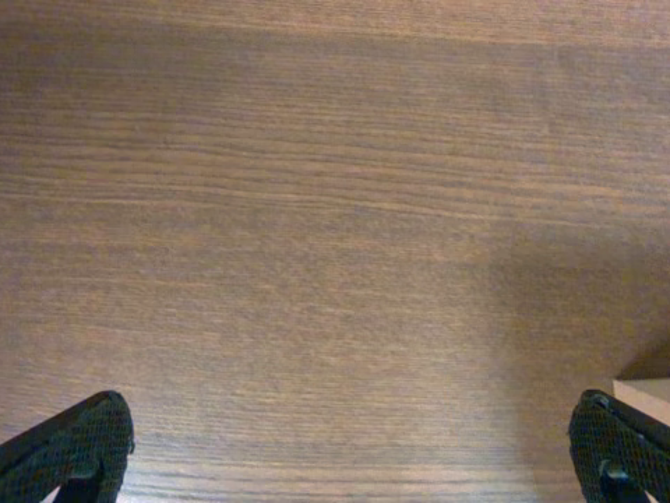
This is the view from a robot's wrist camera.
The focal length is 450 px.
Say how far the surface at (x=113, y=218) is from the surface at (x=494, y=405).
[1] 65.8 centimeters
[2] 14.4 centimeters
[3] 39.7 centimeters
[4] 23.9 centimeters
[4] 23.9 centimeters
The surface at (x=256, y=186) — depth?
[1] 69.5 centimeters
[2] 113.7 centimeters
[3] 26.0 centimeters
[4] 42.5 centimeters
[3] 26.0 centimeters
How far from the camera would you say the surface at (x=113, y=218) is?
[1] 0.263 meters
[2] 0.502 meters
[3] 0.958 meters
[1] 0.263 meters
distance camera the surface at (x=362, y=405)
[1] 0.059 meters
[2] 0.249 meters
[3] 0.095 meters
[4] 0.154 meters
[2] 0.249 meters
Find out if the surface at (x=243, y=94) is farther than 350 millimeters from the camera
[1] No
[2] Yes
[1] No
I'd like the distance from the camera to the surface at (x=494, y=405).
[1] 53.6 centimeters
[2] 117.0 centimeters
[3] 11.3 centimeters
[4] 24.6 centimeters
[4] 24.6 centimeters
